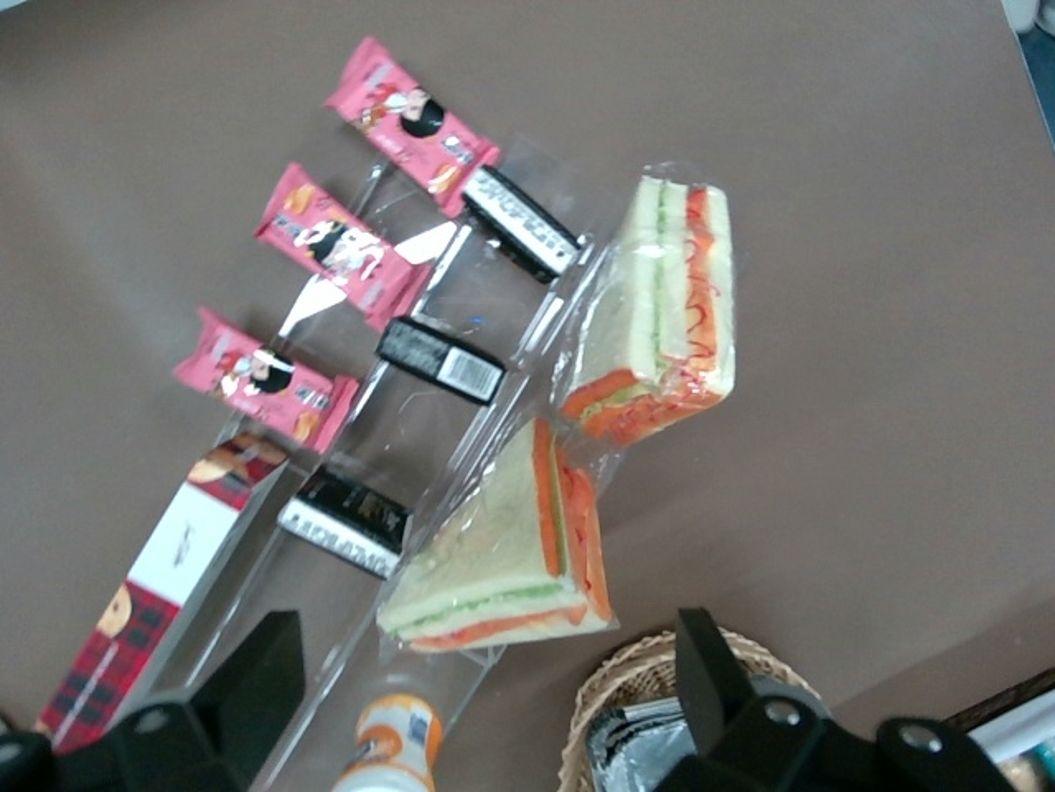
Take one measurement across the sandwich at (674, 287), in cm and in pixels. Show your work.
Real size ≈ 14.4 cm
Edges: (635, 441), (701, 187)
Size in the image = sqrt((701 - 635)^2 + (441 - 187)^2) = 262 px
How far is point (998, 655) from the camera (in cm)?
56.6
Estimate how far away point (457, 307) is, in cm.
50.3
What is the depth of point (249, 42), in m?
0.475
